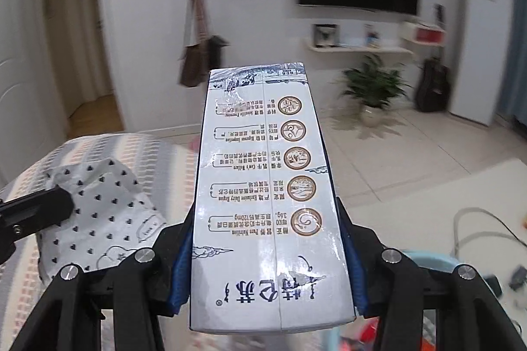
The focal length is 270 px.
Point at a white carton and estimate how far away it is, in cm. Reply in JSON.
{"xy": [269, 268], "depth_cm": 7.9}
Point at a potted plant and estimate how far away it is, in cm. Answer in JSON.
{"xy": [373, 83], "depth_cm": 182.4}
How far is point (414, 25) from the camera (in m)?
1.808
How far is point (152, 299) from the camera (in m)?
0.061
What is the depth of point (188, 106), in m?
1.928
